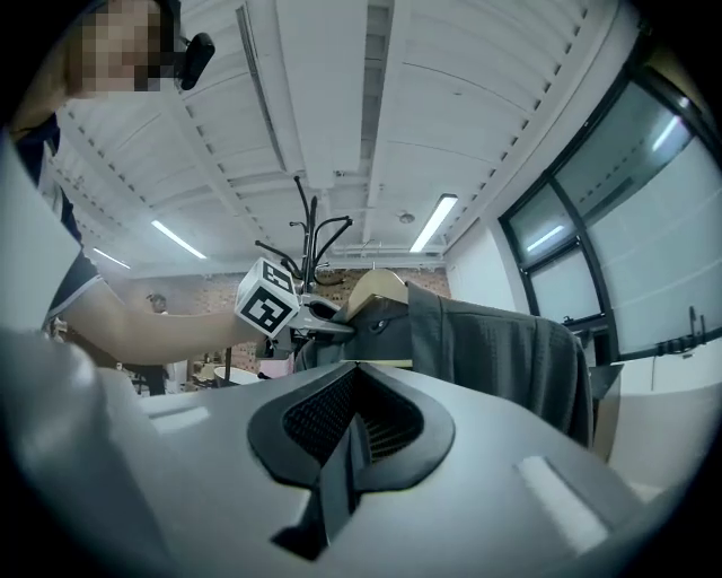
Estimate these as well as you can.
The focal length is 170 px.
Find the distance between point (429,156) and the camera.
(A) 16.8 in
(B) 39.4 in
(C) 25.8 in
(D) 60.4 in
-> (D)
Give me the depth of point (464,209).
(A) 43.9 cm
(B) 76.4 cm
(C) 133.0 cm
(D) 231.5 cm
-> (D)
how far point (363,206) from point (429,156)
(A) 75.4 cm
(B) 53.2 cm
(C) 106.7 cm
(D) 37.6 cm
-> (C)
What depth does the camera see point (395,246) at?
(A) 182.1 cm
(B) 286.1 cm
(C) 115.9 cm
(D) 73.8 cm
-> (B)
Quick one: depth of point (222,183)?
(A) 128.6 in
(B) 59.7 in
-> (B)
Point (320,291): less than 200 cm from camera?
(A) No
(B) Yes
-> (A)
